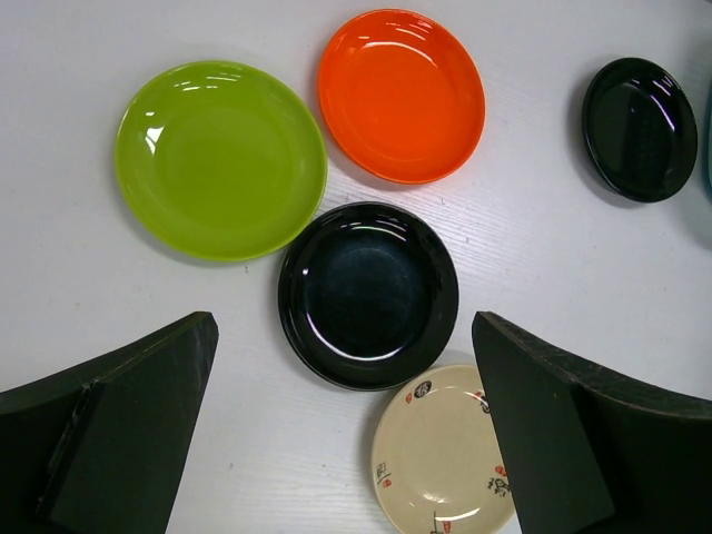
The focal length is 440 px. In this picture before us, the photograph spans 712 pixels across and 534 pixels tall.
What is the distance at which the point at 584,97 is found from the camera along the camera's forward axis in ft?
1.429

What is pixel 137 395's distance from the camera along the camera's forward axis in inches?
3.88

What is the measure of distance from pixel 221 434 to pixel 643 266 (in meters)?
0.434

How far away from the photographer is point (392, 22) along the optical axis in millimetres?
369

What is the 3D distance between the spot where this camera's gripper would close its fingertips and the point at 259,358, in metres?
0.202

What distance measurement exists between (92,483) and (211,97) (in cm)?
30.4

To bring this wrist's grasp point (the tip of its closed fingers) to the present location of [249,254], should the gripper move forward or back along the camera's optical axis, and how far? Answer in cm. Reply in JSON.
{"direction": "forward", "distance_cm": 17.3}

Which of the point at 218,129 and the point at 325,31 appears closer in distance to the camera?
the point at 218,129

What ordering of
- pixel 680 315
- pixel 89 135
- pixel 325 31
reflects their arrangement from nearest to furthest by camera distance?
1. pixel 89 135
2. pixel 325 31
3. pixel 680 315

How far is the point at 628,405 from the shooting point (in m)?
0.068

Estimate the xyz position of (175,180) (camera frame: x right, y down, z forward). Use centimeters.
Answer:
(-13.5, -6.8, 31.7)

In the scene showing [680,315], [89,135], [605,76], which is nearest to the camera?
[89,135]

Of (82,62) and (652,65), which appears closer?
(82,62)

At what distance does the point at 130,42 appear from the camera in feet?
1.044

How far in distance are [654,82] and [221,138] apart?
0.437 metres

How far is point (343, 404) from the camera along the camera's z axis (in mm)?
348

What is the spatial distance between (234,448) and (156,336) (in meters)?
0.240

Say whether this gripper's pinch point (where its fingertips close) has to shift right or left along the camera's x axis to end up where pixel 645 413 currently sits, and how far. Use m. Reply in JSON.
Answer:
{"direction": "right", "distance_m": 0.047}

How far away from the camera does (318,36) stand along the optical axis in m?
0.359

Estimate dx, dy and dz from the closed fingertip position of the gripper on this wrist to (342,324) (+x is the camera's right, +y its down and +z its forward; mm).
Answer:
(-8, 24, 197)

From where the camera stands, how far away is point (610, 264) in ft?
1.422

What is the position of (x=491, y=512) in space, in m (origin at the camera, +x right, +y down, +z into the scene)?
(0.115, 0.208, 0.376)

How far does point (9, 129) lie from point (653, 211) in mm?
573

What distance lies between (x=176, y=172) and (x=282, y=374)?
0.558 ft

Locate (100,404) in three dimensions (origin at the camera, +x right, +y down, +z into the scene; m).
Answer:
(-0.051, 0.026, 0.085)

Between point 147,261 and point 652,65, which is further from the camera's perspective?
point 652,65

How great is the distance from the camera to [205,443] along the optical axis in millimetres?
318
